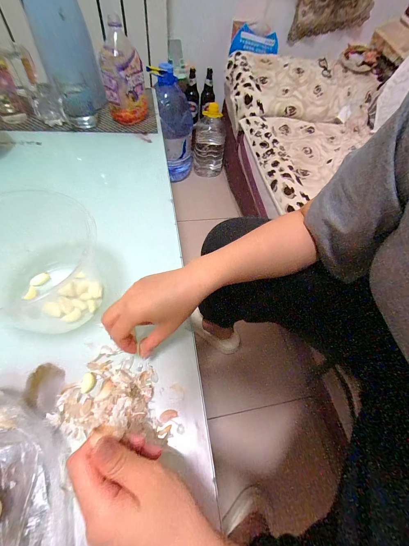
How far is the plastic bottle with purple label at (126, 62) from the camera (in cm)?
57.5
